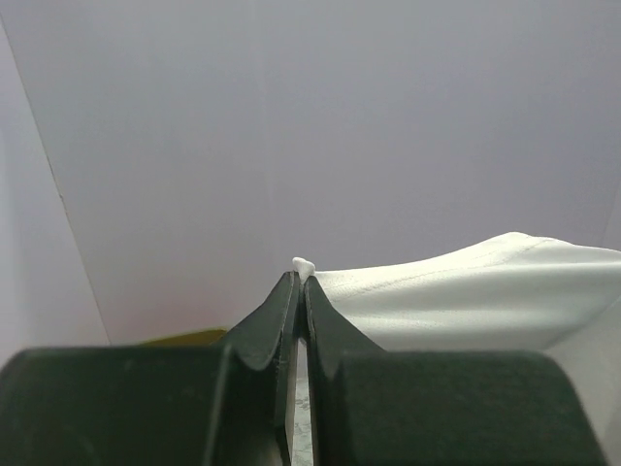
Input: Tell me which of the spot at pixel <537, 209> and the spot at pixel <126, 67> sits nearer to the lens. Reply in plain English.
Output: The closer one is the spot at pixel <126, 67>.
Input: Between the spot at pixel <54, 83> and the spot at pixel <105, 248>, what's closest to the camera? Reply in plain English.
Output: The closer one is the spot at pixel <54, 83>.
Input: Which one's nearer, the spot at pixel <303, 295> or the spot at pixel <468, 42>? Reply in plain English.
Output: The spot at pixel <303, 295> is closest.
